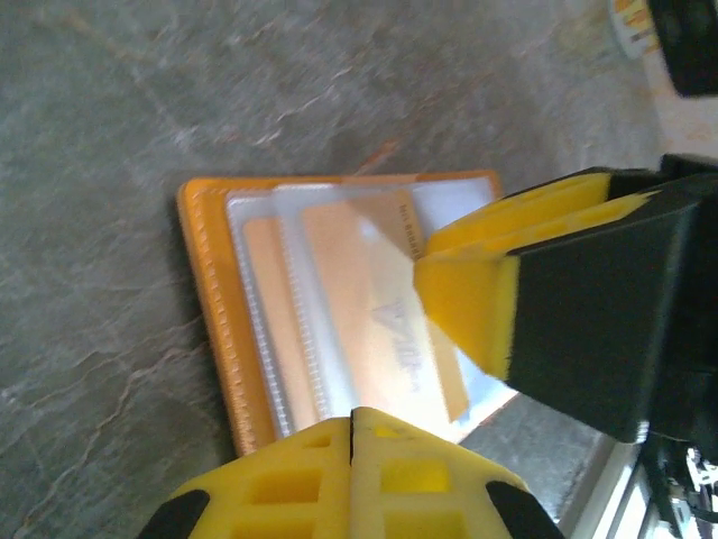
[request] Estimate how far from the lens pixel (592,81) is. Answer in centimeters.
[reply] approx. 38 centimeters
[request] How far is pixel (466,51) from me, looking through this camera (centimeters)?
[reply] approx. 23 centimeters
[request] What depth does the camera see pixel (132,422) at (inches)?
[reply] approx. 4 inches
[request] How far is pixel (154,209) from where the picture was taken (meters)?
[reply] approx. 0.11 meters
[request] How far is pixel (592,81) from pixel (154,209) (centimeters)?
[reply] approx. 40 centimeters
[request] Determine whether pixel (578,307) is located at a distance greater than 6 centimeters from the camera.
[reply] yes
